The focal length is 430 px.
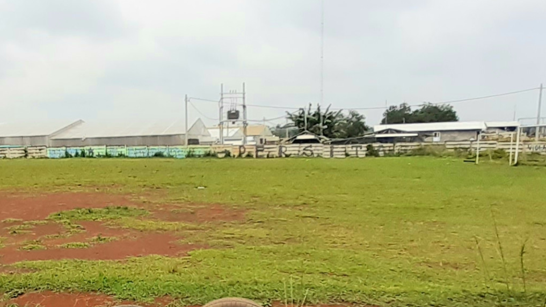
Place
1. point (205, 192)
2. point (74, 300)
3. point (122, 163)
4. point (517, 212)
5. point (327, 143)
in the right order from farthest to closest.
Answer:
1. point (327, 143)
2. point (122, 163)
3. point (205, 192)
4. point (517, 212)
5. point (74, 300)

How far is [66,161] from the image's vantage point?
2455cm

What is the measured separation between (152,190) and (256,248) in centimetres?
633

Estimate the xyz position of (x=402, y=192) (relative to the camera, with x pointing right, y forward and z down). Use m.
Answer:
(2.98, 10.89, 0.96)

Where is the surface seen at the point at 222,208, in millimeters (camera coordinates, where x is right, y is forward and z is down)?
(-996, 8289, 1071)

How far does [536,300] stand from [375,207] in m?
4.84

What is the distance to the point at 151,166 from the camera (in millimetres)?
20316

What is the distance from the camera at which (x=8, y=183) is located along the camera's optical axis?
471 inches

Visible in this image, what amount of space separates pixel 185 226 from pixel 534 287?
4316mm

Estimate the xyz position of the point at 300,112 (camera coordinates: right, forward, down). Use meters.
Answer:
(2.86, 51.33, -4.55)

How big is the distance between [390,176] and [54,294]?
1326cm

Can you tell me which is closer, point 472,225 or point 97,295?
point 97,295

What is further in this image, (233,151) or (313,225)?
(233,151)

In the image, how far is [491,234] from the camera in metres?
6.39

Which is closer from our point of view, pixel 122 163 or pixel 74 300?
pixel 74 300

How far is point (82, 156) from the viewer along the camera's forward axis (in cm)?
3118

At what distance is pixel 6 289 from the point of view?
3.42m

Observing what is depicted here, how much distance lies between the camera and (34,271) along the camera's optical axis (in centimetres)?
396

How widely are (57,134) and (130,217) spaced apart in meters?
41.3

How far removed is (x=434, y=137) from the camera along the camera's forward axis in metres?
55.1

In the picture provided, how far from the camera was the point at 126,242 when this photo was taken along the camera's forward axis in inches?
214

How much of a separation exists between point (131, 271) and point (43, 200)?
231 inches

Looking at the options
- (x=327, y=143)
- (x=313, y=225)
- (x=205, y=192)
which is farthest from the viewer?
(x=327, y=143)
